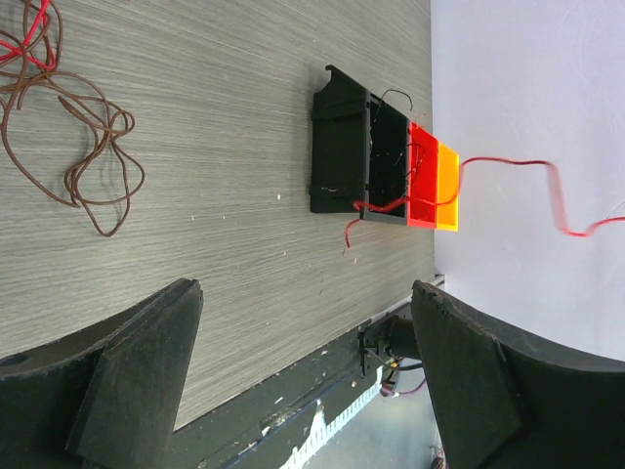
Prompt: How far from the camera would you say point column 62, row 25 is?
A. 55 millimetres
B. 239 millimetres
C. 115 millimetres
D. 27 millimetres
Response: B

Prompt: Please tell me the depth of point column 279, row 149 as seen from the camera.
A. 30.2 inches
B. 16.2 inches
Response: B

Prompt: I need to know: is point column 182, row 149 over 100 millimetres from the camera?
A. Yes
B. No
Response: A

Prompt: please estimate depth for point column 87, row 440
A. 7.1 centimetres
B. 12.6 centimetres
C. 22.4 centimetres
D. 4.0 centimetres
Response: A

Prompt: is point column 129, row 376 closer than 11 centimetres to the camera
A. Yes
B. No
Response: A

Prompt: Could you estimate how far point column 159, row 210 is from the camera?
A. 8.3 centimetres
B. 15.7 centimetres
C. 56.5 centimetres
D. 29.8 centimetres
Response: D

